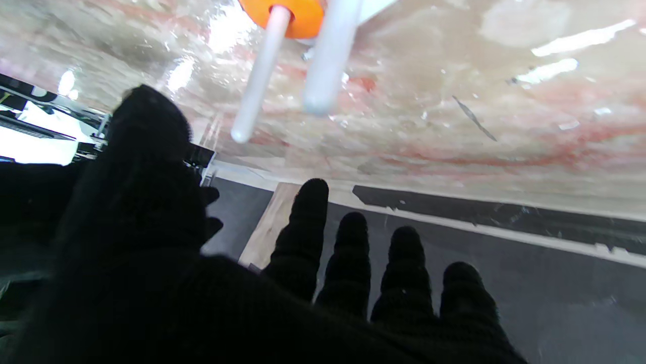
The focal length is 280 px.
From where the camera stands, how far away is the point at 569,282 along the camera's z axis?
1.214ft

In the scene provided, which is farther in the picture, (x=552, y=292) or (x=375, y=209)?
(x=375, y=209)

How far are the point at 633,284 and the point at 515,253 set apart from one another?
128 mm

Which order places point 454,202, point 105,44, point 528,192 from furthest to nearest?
point 454,202 > point 528,192 > point 105,44

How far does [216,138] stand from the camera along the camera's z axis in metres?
0.48

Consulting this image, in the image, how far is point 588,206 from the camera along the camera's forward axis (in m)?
0.36

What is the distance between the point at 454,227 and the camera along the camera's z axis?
506mm

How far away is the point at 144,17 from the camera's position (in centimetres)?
21.4

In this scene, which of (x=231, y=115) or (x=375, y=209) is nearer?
(x=231, y=115)

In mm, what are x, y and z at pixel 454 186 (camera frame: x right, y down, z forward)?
(199, 12, 423)

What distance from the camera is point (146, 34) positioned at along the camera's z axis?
23.6 centimetres

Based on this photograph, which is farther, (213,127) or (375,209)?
(375,209)

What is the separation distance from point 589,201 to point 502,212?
4.87 inches

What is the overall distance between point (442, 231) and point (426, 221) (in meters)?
0.04

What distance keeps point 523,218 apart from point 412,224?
7.48 inches

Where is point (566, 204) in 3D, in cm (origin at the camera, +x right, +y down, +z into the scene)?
(33.1, 3.7, 37.4)

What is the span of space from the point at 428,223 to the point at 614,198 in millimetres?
273

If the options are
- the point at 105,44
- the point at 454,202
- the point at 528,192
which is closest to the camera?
the point at 105,44

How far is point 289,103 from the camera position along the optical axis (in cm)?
28.1

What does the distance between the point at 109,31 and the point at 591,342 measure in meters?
0.63

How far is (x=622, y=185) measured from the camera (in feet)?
0.91

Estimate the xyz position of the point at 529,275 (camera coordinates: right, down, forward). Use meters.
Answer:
(0.300, 0.143, 0.403)

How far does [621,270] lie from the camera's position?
0.34m
